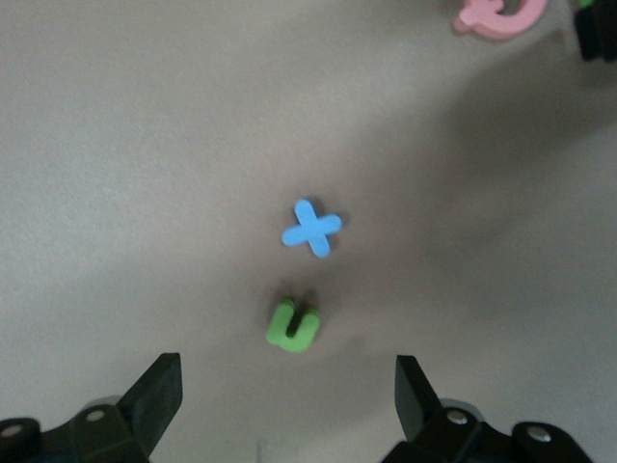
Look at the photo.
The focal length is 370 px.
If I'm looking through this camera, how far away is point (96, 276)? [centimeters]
20 centimetres.

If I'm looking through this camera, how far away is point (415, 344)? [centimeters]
20 centimetres.

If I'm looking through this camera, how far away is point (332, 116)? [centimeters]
18 centimetres.

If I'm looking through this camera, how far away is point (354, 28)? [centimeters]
17 centimetres.

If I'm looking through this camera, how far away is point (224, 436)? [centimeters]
22 centimetres.

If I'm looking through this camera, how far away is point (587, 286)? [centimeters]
19 centimetres.

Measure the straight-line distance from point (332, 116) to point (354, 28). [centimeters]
4 centimetres.

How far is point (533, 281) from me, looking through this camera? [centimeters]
19 centimetres.

